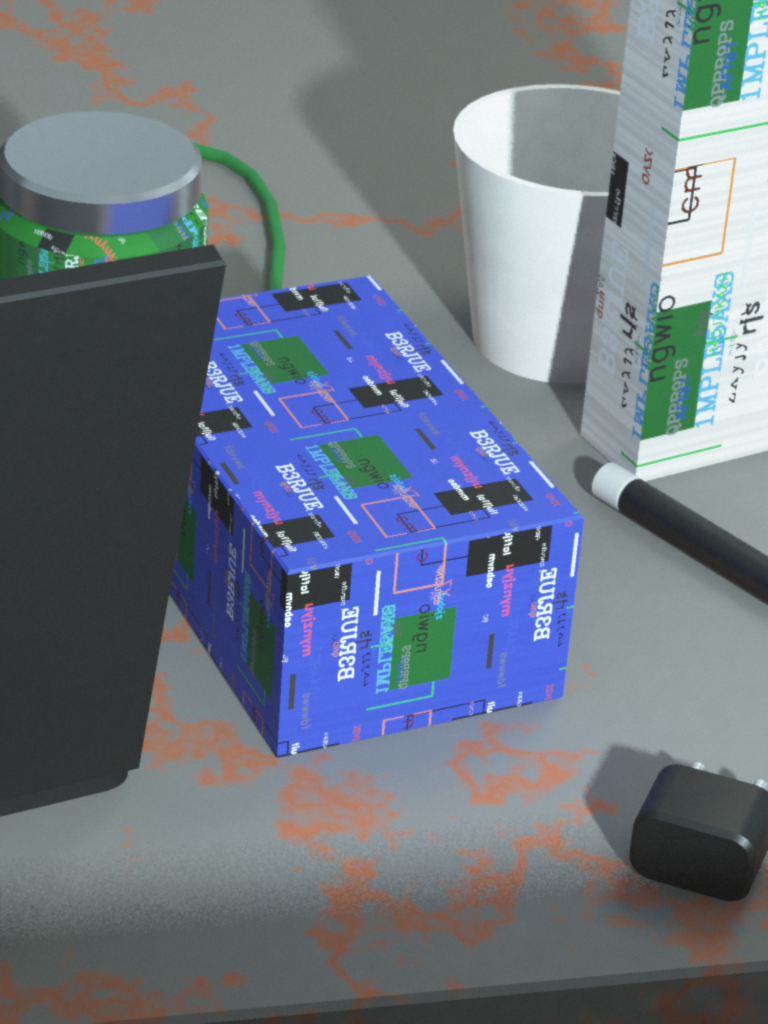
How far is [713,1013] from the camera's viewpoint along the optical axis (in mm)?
850

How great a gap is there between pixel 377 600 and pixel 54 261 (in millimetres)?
186

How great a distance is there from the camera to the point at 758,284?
3.385 feet

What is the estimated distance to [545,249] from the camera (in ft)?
3.508

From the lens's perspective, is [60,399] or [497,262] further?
[497,262]

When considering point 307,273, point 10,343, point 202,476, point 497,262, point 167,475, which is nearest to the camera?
point 10,343

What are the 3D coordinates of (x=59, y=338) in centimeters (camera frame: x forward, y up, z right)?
(74.7, 4.2, -7.9)

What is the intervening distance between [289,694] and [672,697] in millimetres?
127

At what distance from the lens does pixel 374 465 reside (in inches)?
36.37

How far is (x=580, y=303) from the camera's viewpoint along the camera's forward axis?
1.083 metres

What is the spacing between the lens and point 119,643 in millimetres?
842

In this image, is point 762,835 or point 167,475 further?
point 762,835

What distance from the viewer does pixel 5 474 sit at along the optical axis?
2.537ft

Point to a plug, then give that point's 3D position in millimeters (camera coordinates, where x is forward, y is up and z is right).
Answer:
(701, 832), at (856, -89, 88)

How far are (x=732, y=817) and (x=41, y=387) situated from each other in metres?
0.239

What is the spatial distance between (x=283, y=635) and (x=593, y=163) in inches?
12.50

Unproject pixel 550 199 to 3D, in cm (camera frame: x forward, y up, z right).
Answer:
(105.5, 10.7, 5.7)

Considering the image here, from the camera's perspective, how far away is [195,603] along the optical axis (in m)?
0.954
